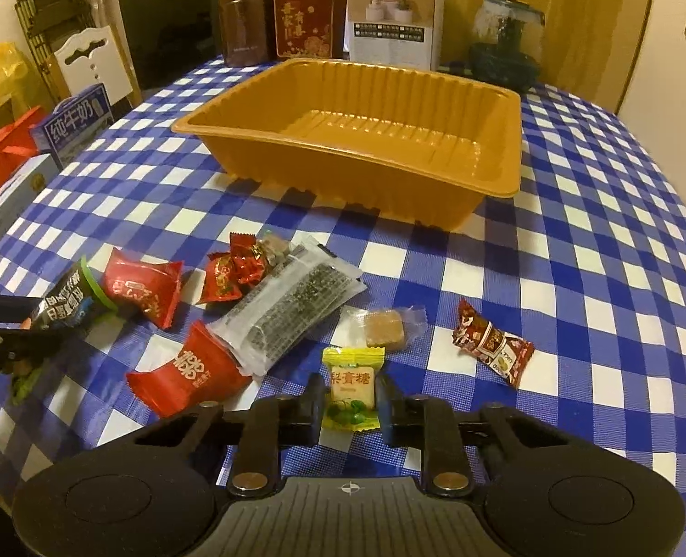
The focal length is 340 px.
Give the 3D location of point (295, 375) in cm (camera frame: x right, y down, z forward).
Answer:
(-2.5, 5.1, 17.7)

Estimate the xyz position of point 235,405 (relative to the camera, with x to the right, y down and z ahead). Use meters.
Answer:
(-0.057, 0.066, 0.166)

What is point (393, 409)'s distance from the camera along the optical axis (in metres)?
0.094

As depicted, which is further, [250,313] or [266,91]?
[266,91]

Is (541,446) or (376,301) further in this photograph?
(376,301)

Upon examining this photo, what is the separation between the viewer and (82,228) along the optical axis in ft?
0.862

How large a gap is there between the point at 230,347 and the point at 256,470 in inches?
4.75

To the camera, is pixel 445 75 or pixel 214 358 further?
pixel 445 75

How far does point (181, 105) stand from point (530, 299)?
514mm

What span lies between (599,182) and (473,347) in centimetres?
30.2

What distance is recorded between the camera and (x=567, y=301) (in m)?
0.204

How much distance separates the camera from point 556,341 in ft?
0.605

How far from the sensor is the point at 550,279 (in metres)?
0.216

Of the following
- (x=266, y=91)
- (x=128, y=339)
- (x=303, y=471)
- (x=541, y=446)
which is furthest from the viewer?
(x=266, y=91)

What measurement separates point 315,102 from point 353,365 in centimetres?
33.8

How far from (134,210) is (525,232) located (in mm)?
342

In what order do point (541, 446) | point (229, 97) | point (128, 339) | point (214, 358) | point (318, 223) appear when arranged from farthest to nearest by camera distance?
point (229, 97)
point (318, 223)
point (128, 339)
point (214, 358)
point (541, 446)

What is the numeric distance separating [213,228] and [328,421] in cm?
17.5

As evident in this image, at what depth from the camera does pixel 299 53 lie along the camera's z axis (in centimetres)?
51.9

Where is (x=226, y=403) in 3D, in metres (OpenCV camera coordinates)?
(-0.062, 0.065, 0.166)

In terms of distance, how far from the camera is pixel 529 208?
0.267 meters

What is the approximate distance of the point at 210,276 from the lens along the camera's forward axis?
0.204m

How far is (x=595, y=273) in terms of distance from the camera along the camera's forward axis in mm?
220
